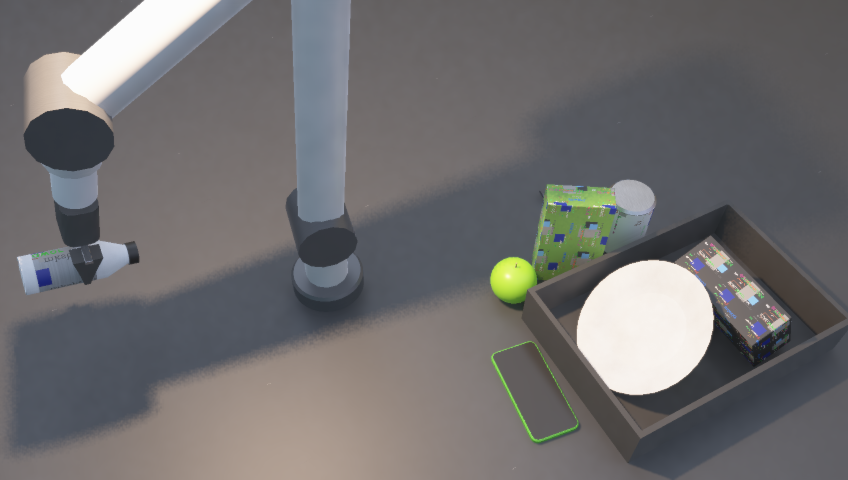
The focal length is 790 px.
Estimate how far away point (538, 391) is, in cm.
110.1
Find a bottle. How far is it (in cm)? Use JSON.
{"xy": [63, 271], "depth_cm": 99.4}
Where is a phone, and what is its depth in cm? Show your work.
Position in the image: (534, 392)
Opposite edges: (512, 347), (557, 436)
Apparent span = √((557 - 512)² + (436 - 347)²) = 100 px
True span ≈ 14.5 cm
Distance from the camera = focal length × true span / apparent span = 790 × 14.5 / 100 = 114.5 cm
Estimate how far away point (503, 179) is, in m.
1.372
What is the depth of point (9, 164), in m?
1.377
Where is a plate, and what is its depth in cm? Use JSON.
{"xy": [645, 326], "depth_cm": 112.4}
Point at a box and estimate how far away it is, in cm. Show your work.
Position in the image: (738, 302)
Opposite edges: (689, 251), (778, 348)
Apparent span = √((778 - 689)² + (348 - 251)²) = 132 px
True span ≈ 18.1 cm
Distance from the camera = focal length × true span / apparent span = 790 × 18.1 / 132 = 108.3 cm
